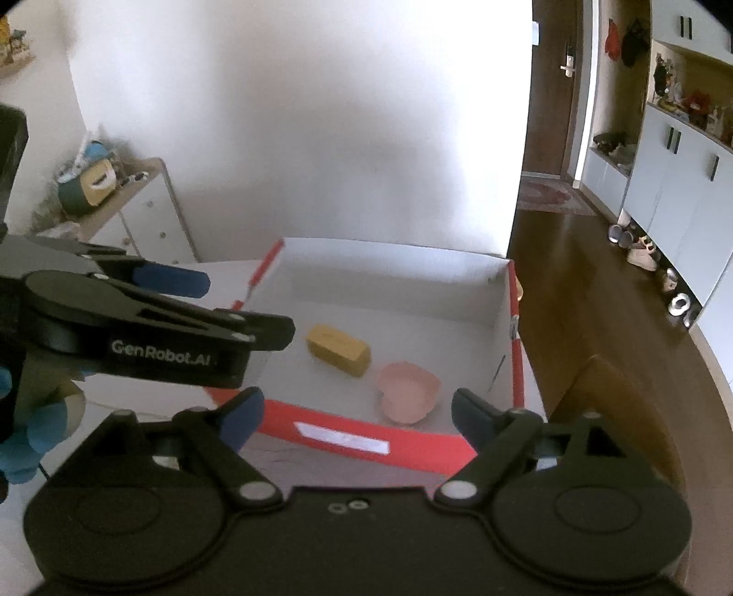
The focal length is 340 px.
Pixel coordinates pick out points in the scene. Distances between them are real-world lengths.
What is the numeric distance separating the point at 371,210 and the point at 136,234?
81.7 centimetres

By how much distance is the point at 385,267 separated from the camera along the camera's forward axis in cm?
39.9

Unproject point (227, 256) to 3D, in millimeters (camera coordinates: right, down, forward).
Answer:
(-540, -235, 1344)

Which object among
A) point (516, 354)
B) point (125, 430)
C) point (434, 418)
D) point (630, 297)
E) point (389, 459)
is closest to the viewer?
point (125, 430)

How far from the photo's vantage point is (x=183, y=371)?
10.5 cm

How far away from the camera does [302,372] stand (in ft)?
1.291

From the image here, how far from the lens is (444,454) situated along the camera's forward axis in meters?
0.250

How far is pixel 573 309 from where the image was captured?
55.55 inches

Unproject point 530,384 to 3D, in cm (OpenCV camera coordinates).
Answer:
(20.0, 8.3, 35.5)

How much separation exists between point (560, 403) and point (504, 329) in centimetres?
21.6

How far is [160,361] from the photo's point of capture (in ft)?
0.323

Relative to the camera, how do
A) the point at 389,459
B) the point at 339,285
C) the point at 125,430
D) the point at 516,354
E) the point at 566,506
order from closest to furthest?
the point at 566,506, the point at 125,430, the point at 516,354, the point at 389,459, the point at 339,285

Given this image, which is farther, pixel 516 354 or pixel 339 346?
pixel 339 346

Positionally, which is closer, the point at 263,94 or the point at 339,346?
the point at 339,346

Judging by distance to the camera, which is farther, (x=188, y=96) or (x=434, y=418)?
(x=188, y=96)

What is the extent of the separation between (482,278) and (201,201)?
45.06 inches

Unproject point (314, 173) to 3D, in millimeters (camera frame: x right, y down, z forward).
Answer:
(-146, -467, 1076)

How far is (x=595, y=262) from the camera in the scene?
64.50 inches

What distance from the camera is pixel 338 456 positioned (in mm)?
320

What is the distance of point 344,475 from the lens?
30.5 centimetres

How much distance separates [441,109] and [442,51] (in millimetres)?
191

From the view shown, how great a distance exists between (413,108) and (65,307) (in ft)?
3.476

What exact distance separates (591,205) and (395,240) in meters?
1.929
